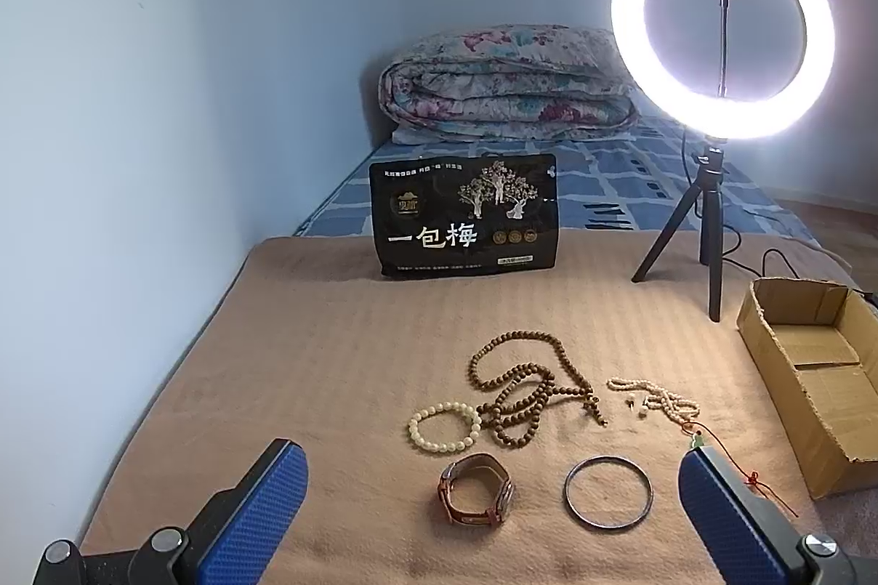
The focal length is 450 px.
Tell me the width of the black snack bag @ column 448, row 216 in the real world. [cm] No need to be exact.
Looks like 15 centimetres.
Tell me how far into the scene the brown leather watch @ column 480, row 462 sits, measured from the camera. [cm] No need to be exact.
Around 35 centimetres.
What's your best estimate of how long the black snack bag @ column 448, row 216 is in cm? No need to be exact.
24 centimetres, roughly.
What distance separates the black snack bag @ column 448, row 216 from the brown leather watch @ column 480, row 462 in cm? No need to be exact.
roughly 32 centimetres
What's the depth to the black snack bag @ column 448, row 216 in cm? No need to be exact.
Close to 56 centimetres.
